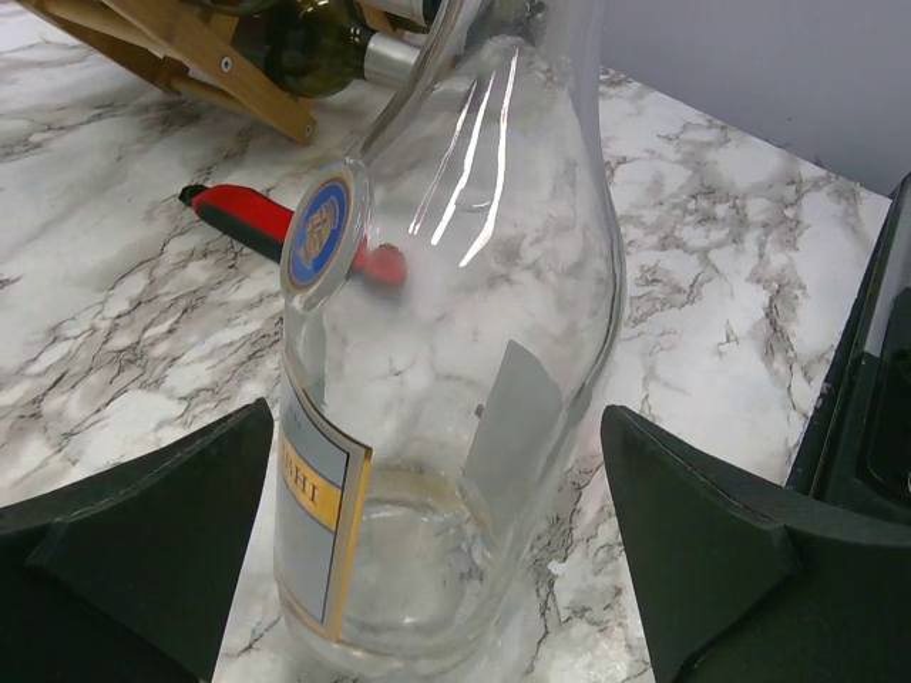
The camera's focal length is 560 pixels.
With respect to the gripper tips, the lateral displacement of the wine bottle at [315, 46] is 8.0 cm to the left.
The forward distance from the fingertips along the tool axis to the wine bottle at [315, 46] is 27.1 cm.
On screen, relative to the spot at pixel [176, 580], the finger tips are higher.
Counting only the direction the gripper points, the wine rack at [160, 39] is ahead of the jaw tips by 19.1 cm.
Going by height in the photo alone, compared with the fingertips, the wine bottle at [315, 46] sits higher.
